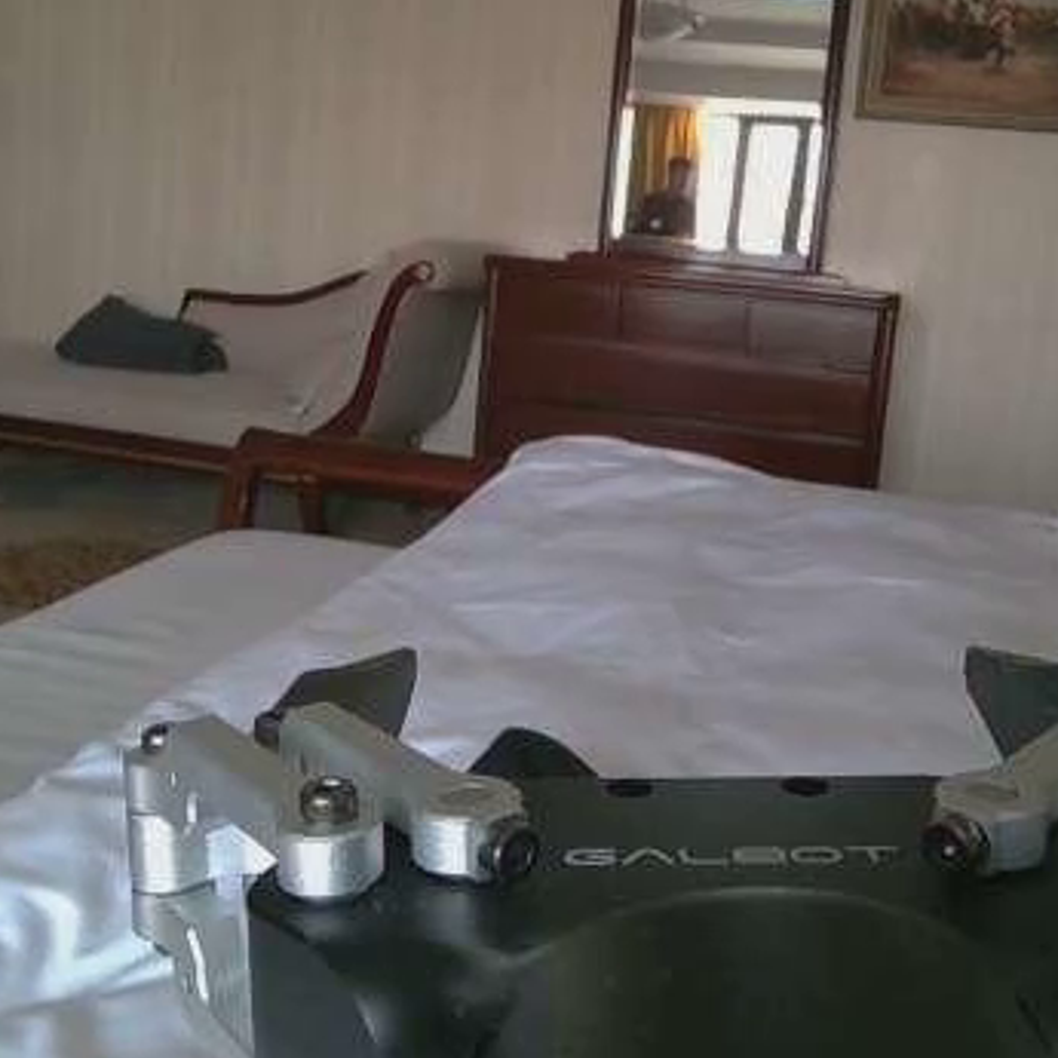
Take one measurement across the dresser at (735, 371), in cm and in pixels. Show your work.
Actual size ≈ 110.9 cm
Endpoints: (481, 350), (888, 384)
Size in pixels = √((888 - 481)² + (384 - 350)²) = 408 px
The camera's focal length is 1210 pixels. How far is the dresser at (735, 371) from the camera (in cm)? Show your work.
Distance = focal length × actual size / size in pixels = 1210 × 110.9 / 408 = 328.9 cm
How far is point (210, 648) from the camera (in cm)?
137.3
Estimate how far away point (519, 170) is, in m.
3.752
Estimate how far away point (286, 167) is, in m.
3.890
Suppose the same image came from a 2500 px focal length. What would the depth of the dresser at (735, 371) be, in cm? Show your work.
Distance = focal length × actual size / size in pixels = 2500 × 110.9 / 408 = 679.5 cm
